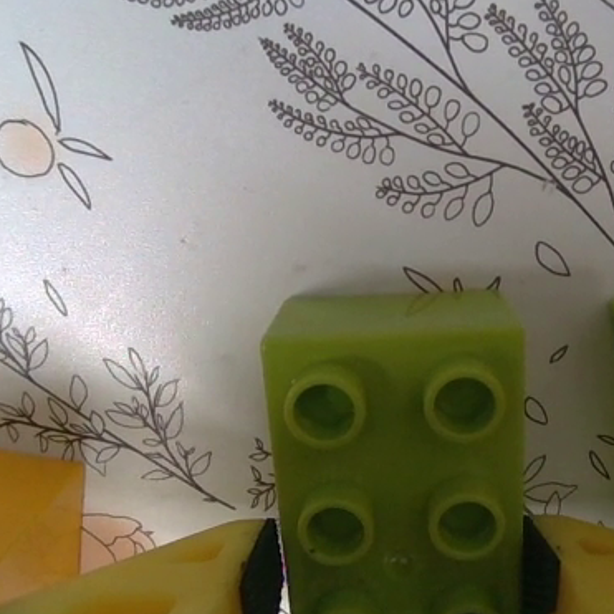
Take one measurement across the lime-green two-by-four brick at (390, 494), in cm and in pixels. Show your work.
Real span ≈ 3.1 cm
Edge pixels: (278, 494), (522, 494)
Apparent span = 522 - 278 = 244 px
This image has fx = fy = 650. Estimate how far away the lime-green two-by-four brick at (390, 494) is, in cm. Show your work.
Depth = focal length · real span / apparent span = 650 · 3.1 / 244 = 8.3 cm
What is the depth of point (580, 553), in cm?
7.7
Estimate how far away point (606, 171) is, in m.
0.09
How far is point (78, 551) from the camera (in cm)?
10.5
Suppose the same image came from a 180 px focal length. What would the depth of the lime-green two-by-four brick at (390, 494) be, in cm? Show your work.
Depth = focal length · real span / apparent span = 180 · 3.1 / 244 = 2.3 cm
